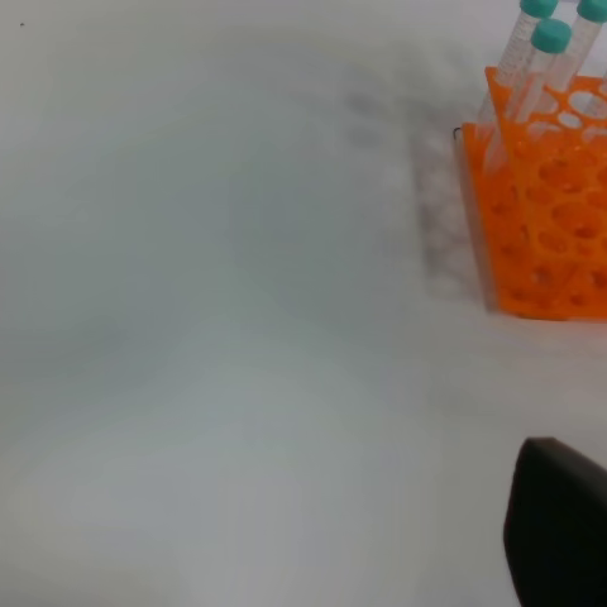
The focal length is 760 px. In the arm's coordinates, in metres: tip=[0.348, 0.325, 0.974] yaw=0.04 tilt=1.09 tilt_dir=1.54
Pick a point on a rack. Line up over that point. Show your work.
Rack: pixel (560, 216)
Where the gripper would land: below the image
Gap right in the image ≈ 0.212 m
Gap up in the image ≈ 0.261 m
Image right, in the arm's axes = (cos(yaw), sin(yaw)) = (cos(0.04), sin(0.04)) = (0.999, 0.040)
Image up, in the arm's axes = (-sin(yaw), cos(yaw)) = (-0.040, 0.999)
Move = gap right · image right + gap up · image up = 0.212 · (0.999, 0.040) + 0.261 · (-0.040, 0.999) = (0.201, 0.269) m
Target = tip + move = (0.348, 0.325) + (0.201, 0.269) = (0.549, 0.594) m
Length of the move = √(0.201² + 0.269²) = 0.336 m
Lined up to begin with (within 0.02 m)? 0.336 ≥ 0.02, so no
